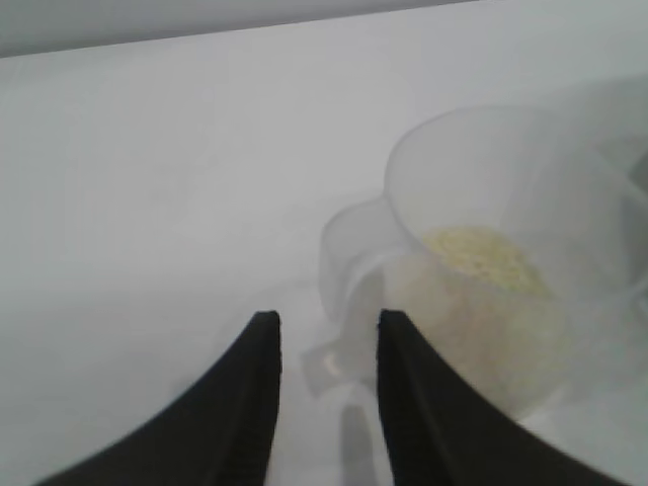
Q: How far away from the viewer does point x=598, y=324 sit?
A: Around 7.7 in.
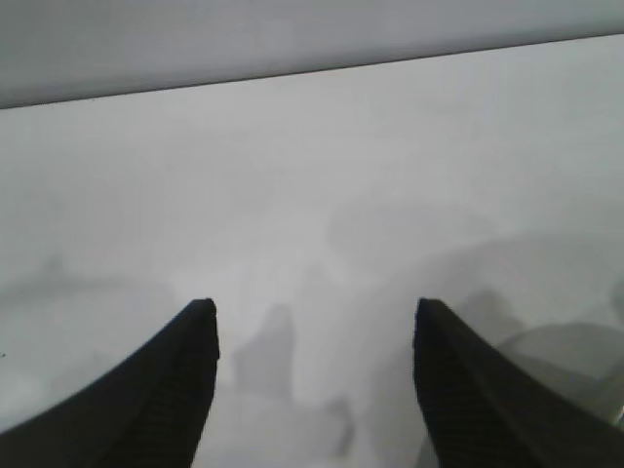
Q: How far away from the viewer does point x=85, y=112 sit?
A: Around 10.0 in.
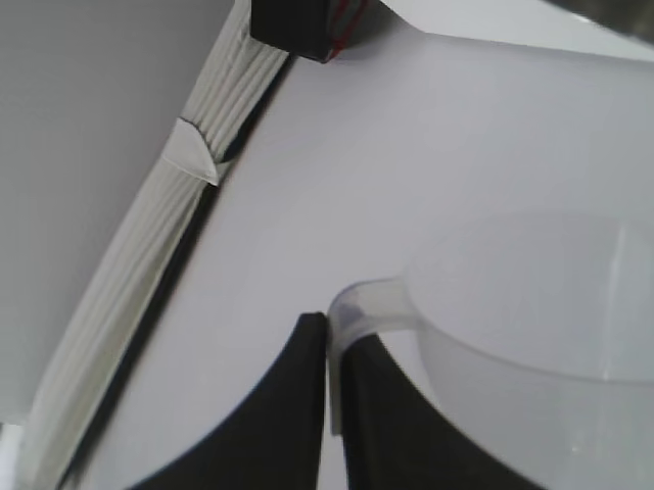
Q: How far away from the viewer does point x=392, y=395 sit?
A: Around 3.4 in.
